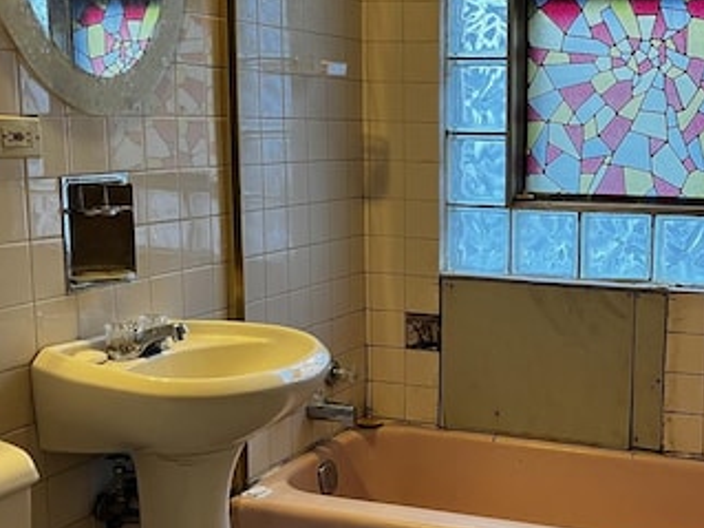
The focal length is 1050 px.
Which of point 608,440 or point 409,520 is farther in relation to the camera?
point 608,440

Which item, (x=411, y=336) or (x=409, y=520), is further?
(x=411, y=336)

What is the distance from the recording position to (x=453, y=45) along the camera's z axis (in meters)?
3.06

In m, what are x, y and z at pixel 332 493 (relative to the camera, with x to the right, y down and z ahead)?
(-0.05, 0.65, 2.97)

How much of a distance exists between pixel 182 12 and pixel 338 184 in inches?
31.8

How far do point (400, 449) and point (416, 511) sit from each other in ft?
1.99

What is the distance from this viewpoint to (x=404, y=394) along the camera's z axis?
3.22 metres

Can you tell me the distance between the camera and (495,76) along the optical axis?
9.91ft

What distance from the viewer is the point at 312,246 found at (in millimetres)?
2933

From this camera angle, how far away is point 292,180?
281 cm

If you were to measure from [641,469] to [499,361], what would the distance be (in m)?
0.52

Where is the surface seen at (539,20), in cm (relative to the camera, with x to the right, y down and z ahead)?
(54, -70, 298)

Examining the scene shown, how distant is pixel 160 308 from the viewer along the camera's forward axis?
2.39 metres

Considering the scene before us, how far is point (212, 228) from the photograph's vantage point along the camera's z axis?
255 cm

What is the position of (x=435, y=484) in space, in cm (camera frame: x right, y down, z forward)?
(25, 66, 312)

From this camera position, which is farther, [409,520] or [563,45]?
[563,45]

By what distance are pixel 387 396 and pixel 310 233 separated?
638 millimetres

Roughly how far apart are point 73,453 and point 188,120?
2.59 feet

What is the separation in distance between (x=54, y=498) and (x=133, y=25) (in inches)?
38.1

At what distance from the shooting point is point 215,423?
189 centimetres

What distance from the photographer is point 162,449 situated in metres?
1.95
